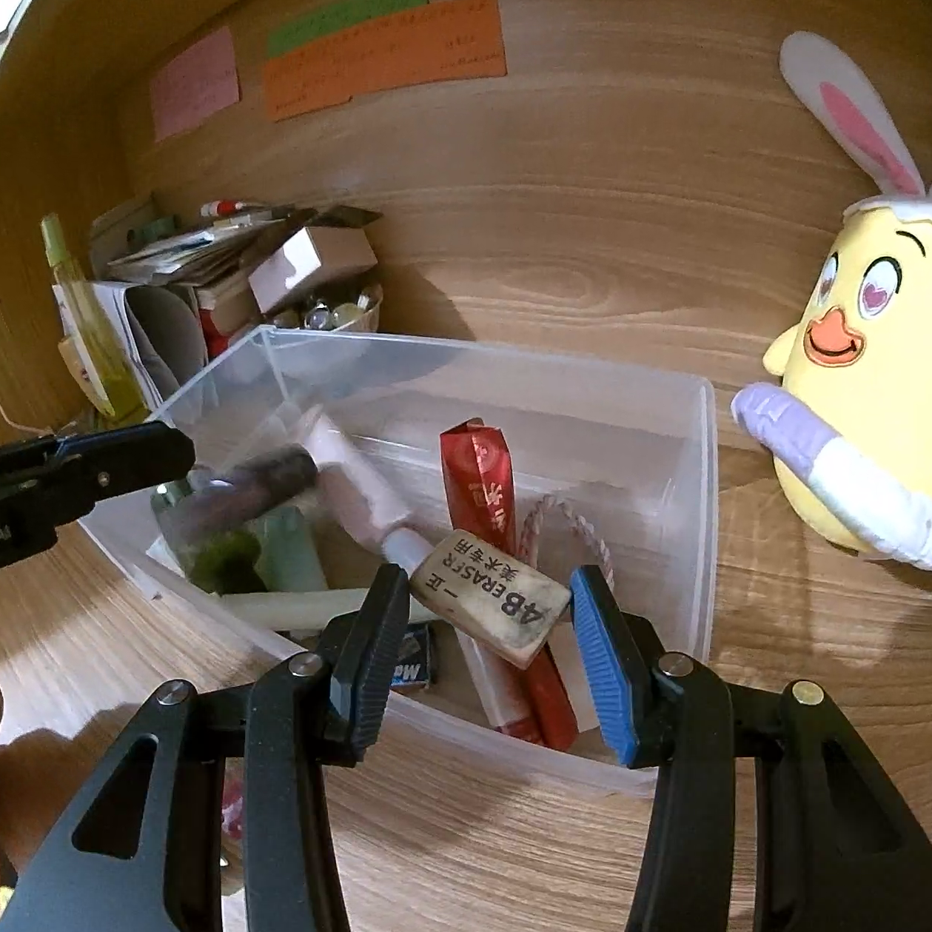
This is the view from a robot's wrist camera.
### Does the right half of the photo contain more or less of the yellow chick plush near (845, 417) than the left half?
more

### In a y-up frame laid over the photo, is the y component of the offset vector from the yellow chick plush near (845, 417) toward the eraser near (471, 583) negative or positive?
negative

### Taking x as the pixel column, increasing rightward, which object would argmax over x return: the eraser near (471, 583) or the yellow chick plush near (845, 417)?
the yellow chick plush

